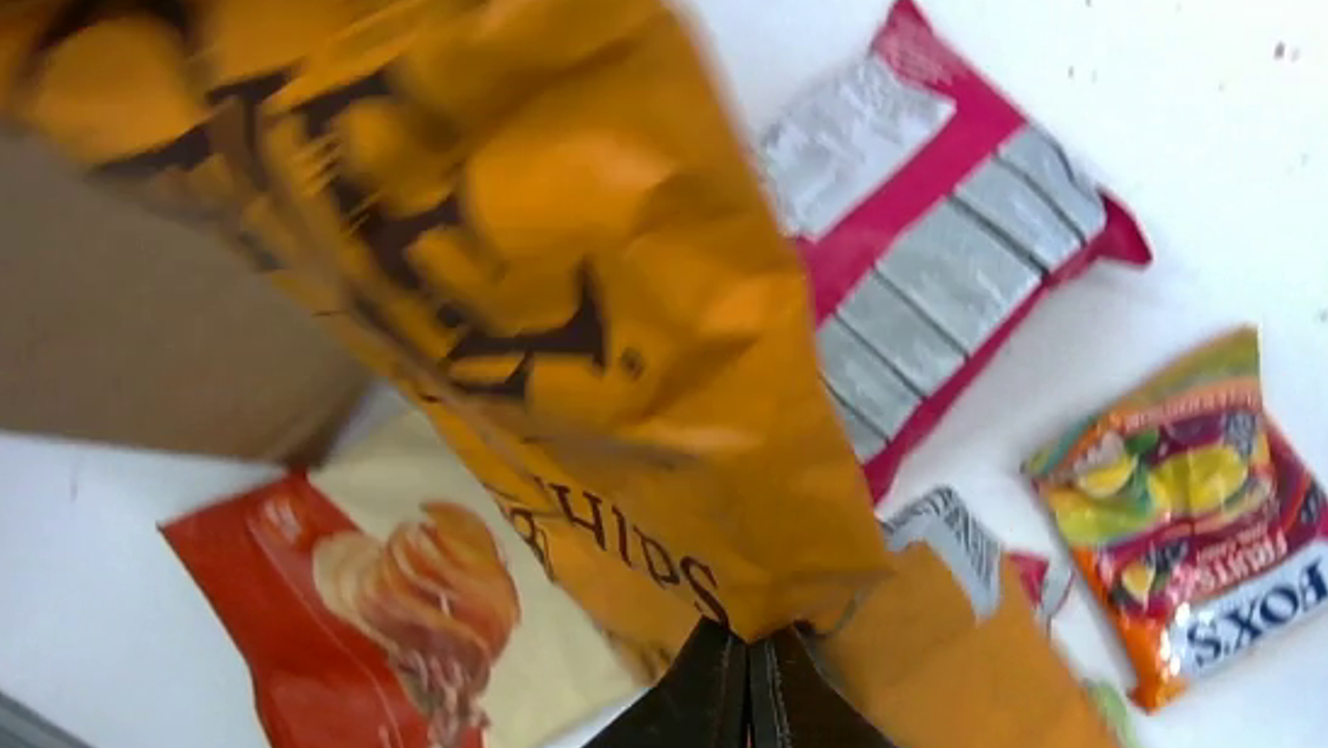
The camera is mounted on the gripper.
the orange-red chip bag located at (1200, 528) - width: 11.9 cm
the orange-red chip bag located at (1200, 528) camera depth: 46.8 cm
